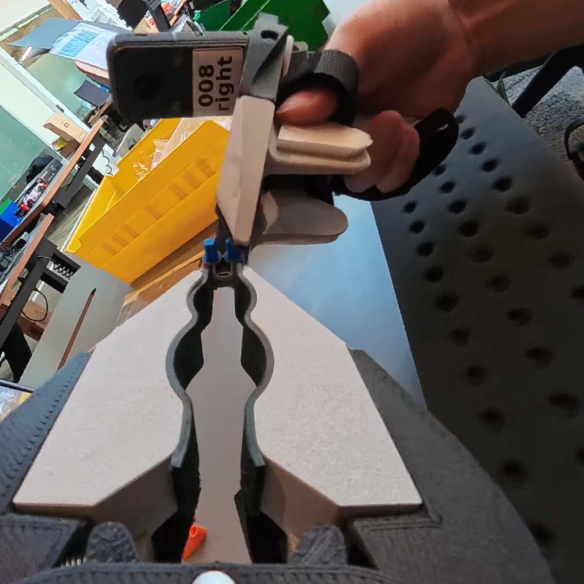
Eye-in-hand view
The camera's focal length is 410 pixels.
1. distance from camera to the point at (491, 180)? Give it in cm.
Around 25.8 cm.
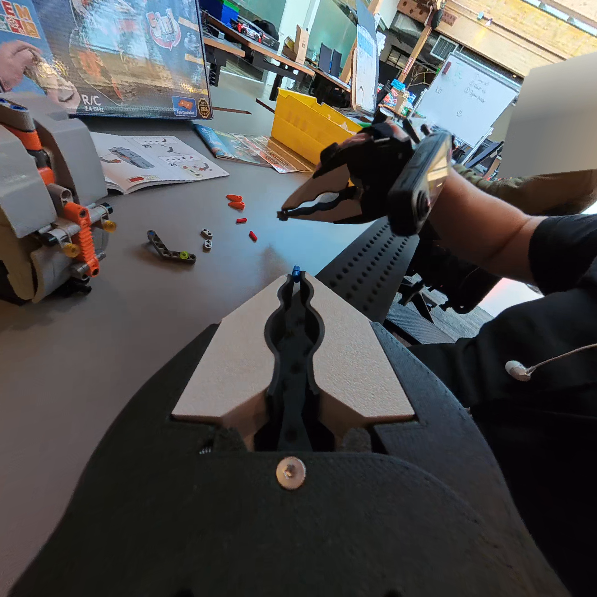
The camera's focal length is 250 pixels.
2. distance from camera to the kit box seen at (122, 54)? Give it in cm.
Around 34.5 cm.
